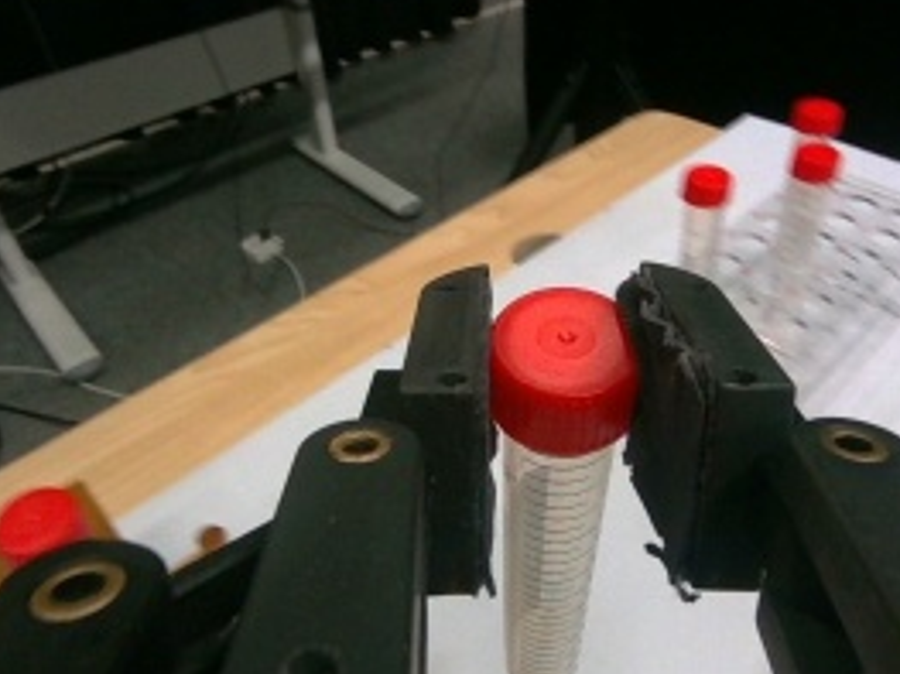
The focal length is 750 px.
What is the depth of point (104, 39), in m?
1.726
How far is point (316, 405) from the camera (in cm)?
39.7
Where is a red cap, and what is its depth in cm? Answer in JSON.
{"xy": [566, 367], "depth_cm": 8.7}
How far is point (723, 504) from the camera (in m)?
0.075
